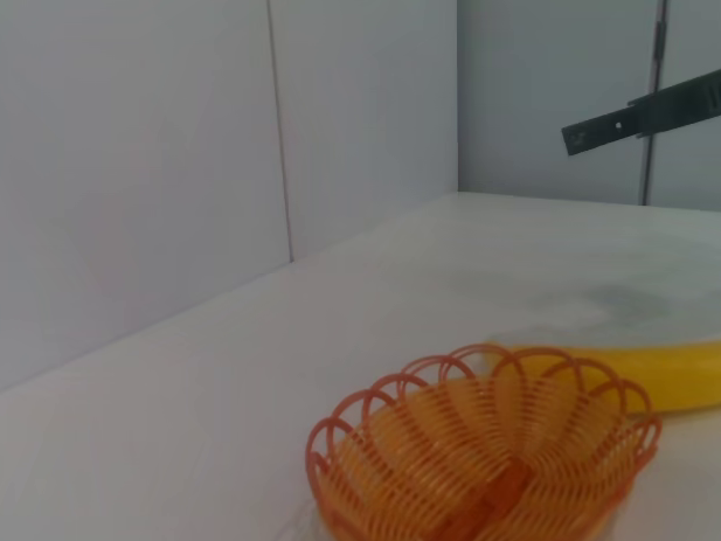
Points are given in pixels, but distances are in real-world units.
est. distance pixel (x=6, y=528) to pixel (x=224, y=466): 11 cm
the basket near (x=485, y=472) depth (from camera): 34 cm
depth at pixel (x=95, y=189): 52 cm
